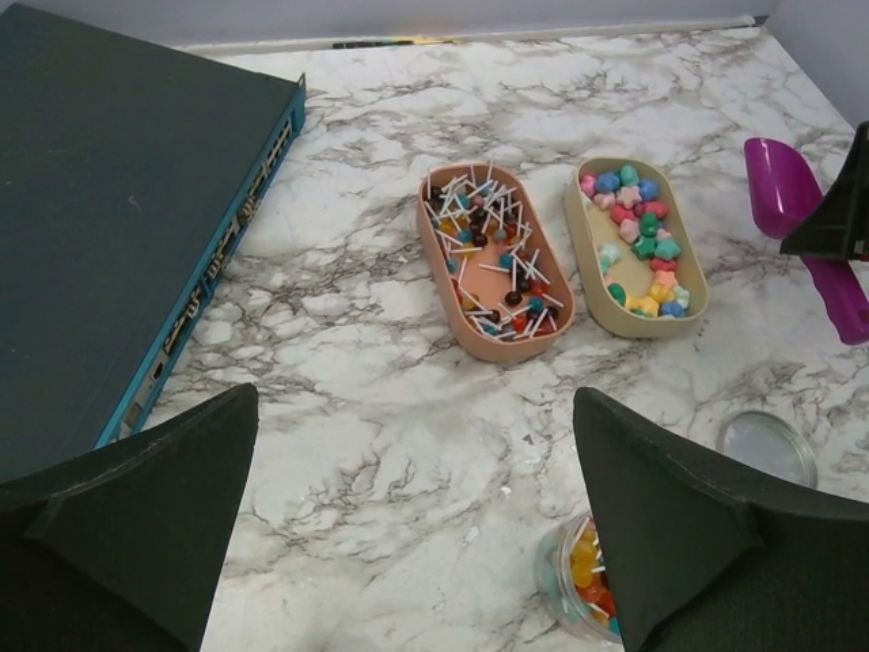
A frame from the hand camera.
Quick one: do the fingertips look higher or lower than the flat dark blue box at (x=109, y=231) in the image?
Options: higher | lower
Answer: lower
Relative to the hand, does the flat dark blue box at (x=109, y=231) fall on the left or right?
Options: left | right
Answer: left
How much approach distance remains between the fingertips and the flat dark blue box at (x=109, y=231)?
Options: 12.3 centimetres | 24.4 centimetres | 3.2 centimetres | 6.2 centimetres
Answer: 24.4 centimetres
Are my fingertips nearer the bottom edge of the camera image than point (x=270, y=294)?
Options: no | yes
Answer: yes
